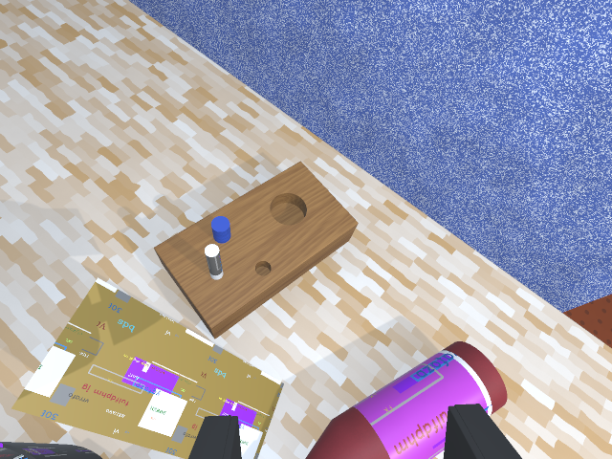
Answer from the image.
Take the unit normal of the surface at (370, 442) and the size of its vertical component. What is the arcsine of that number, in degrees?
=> 77
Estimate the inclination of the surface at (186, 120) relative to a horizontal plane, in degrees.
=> 0
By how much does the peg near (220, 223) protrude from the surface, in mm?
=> 20
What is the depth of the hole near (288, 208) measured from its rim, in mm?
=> 16
